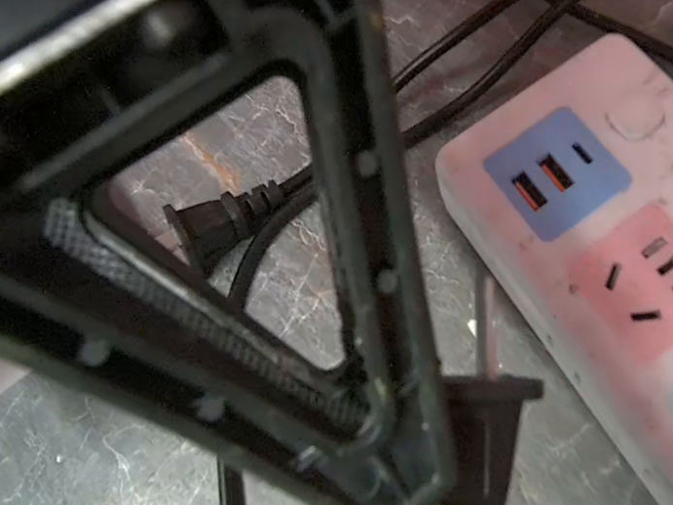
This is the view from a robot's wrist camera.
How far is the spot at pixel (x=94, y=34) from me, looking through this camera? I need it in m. 0.064 meters
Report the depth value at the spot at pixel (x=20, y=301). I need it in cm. 7.2 centimeters
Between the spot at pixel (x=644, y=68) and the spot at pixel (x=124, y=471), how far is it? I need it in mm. 208 millimeters
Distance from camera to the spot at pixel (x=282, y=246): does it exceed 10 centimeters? Yes
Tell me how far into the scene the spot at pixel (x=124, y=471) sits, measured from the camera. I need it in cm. 23.1 centimeters
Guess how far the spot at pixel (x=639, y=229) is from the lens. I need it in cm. 17.7 centimeters
